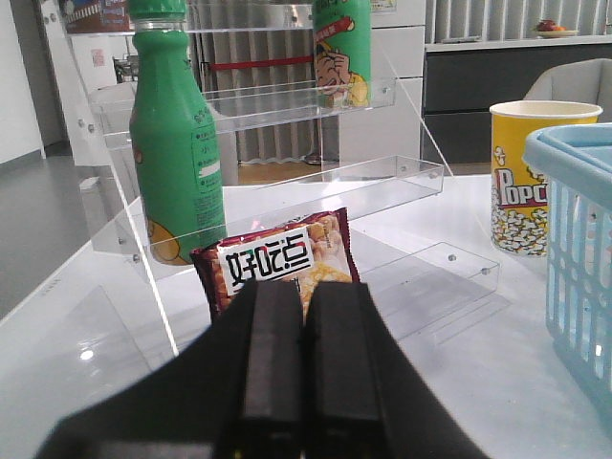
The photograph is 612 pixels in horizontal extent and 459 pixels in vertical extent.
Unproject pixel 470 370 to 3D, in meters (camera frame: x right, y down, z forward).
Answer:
(0.138, 0.137, 0.398)

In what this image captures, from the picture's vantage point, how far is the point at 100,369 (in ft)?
1.39

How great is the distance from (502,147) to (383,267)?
0.20 m

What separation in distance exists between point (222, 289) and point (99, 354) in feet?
0.59

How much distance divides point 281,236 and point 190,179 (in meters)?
0.08

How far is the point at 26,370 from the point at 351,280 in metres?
0.30

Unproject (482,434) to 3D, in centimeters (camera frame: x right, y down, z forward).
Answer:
(12.4, 16.0, 33.4)

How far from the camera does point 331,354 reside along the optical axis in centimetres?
8.4

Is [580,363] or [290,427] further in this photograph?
[580,363]

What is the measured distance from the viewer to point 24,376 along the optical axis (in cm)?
41.9

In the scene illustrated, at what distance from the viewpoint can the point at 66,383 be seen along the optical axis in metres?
0.41

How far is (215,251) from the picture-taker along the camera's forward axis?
1.143ft

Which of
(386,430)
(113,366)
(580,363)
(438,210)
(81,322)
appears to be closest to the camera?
(386,430)

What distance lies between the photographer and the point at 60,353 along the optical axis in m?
0.45

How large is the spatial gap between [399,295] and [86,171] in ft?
1.18

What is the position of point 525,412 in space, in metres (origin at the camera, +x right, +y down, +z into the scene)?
(0.162, 0.152, 0.351)

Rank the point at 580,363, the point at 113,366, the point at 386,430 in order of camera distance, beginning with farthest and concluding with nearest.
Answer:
the point at 113,366 > the point at 580,363 > the point at 386,430

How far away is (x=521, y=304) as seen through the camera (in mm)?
490

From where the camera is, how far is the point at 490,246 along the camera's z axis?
2.061 ft

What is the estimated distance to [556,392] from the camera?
36.9 centimetres

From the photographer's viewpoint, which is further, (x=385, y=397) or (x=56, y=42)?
(x=56, y=42)

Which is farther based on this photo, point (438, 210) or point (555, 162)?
point (438, 210)

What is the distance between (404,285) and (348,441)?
0.48 m
